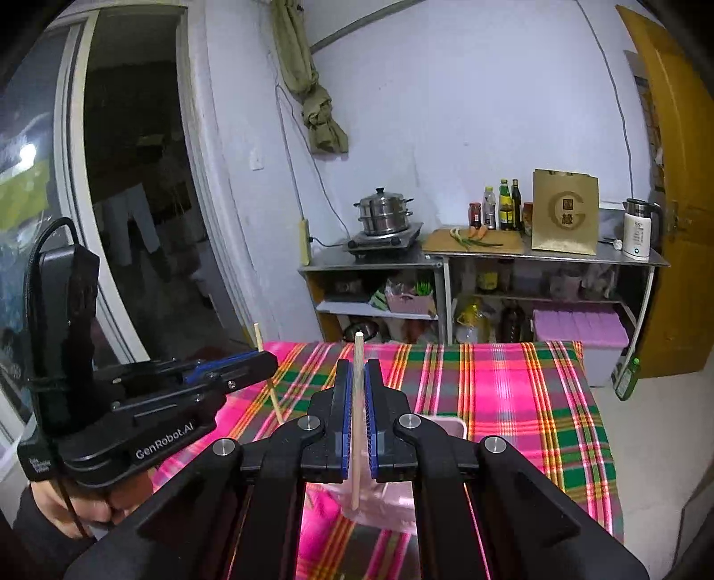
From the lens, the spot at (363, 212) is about 132 cm away.
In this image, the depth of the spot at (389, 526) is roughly 26 cm.
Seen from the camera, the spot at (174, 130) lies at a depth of 161 cm.
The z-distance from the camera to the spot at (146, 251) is 212 cm.
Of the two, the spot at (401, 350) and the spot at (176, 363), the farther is the spot at (401, 350).
